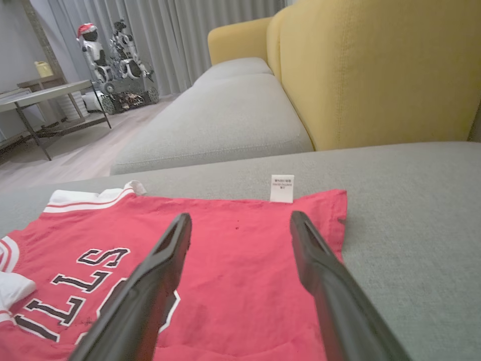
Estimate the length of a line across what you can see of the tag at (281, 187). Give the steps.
Actual size ≈ 3.1 cm
Opposite edges: (281, 202), (282, 175)
Size in pixels = sqrt((282 - 281)^2 + (202 - 175)^2) = 27 px
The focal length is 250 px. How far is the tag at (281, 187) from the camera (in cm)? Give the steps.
Distance from the camera = focal length * actual size / size in pixels = 250 * 3.1 / 27 = 28.7 cm
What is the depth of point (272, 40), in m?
1.607
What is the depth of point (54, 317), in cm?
22.0
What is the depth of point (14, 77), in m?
2.586
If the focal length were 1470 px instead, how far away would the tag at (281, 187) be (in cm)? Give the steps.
Distance from the camera = focal length * actual size / size in pixels = 1470 * 3.1 / 27 = 168.8 cm
